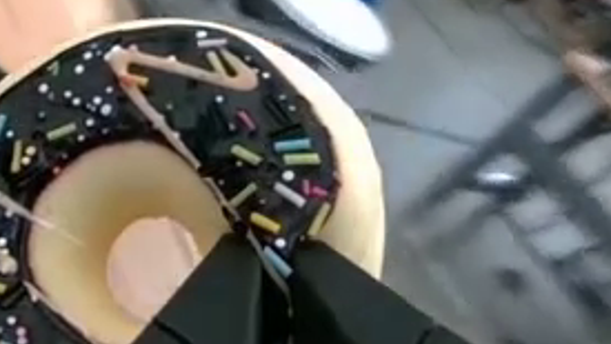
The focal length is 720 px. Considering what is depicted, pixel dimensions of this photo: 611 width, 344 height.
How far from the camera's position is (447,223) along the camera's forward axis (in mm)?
2623

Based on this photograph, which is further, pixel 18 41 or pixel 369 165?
pixel 18 41

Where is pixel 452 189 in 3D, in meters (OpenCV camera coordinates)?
(0.522, 0.061, 2.760)

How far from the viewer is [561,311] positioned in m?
2.632

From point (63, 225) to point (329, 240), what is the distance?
0.141 ft

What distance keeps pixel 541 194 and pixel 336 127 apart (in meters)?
2.730

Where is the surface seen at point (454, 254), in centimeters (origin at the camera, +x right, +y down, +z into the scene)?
(47.6, 26.8, 249.0)

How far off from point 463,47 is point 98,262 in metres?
4.432

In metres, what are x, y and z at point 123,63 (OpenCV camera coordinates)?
(-0.030, -0.018, 0.116)

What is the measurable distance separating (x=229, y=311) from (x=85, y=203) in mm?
46

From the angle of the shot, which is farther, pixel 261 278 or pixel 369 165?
pixel 369 165

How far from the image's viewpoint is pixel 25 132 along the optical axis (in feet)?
0.372

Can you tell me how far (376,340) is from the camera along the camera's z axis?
0.240 ft

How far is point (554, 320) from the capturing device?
2573 mm

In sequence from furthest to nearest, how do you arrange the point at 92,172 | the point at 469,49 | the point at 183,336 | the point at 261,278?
the point at 469,49, the point at 92,172, the point at 261,278, the point at 183,336

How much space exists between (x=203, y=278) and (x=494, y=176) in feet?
9.150

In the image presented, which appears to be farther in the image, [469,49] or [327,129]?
[469,49]

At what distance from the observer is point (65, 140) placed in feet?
0.369

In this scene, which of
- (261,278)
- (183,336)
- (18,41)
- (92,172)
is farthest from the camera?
(18,41)

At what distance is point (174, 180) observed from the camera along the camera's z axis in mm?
112

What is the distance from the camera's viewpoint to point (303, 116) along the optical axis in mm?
111

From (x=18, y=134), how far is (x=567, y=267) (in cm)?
265.0

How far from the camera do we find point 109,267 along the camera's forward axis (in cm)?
11.6
